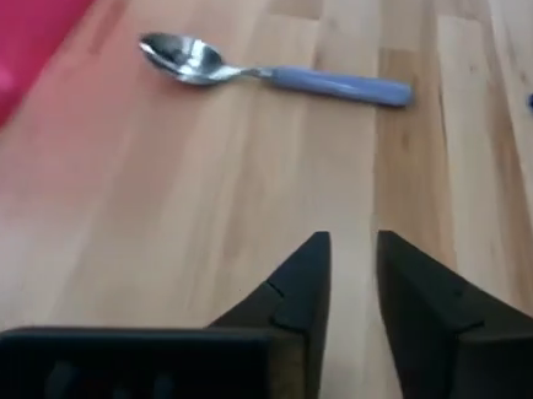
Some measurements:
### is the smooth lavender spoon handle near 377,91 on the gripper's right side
yes

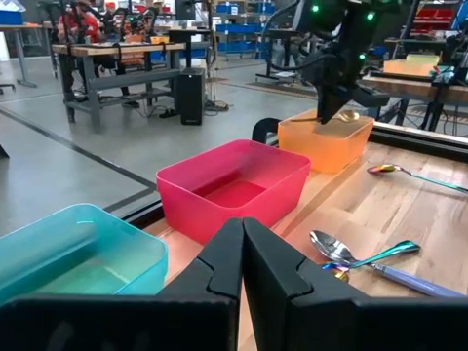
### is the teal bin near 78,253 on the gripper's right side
no

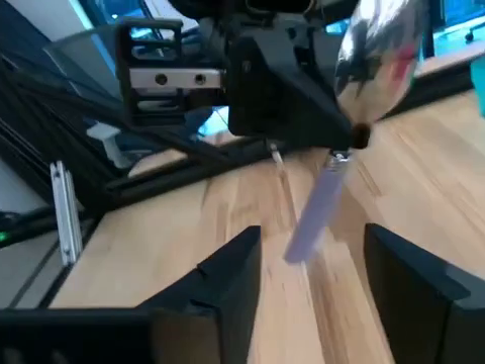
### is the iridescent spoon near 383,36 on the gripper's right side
yes

